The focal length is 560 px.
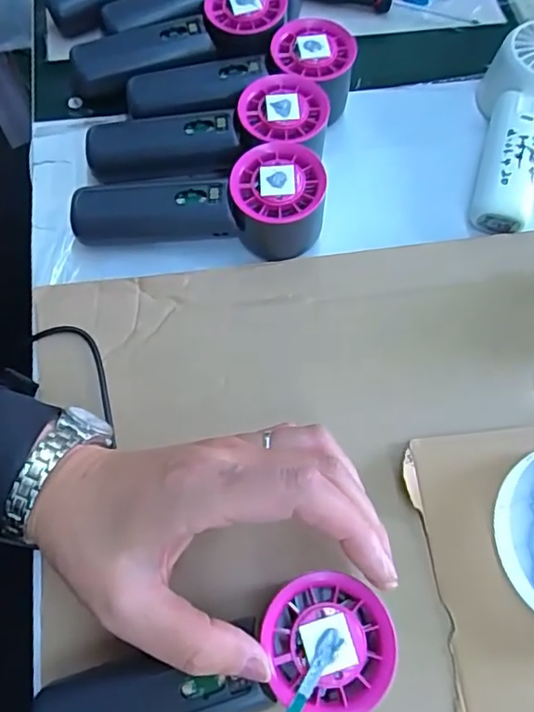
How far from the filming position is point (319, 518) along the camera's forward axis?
0.221 metres

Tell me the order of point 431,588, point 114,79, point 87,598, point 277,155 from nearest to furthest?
point 87,598, point 431,588, point 277,155, point 114,79

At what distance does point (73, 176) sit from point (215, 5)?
6.16 inches

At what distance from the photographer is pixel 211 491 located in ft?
0.739

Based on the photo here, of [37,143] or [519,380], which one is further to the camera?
[37,143]

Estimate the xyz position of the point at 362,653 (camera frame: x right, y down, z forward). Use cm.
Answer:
(4.0, 12.4, 24.0)

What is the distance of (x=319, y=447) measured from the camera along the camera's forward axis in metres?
0.256

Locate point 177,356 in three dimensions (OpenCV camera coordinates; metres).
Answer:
(-0.054, 0.000, 0.343)

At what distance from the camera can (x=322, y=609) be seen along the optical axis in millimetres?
248

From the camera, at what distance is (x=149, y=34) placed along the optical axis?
1.306 ft

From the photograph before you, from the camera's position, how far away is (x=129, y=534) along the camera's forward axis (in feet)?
0.752

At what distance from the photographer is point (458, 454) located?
325 mm

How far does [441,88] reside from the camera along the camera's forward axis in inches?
17.38

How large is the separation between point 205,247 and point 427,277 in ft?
0.480

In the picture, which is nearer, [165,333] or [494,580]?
[494,580]

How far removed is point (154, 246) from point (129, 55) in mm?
148

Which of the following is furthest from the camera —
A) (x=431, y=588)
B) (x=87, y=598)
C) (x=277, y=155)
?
(x=277, y=155)

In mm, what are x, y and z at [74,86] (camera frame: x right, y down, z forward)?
(-142, -198, 408)

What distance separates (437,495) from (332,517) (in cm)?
11.7

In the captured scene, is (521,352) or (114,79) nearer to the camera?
(521,352)

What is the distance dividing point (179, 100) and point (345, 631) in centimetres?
33.9

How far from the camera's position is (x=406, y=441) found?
0.329 m

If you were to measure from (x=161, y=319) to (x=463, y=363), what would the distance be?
190 millimetres
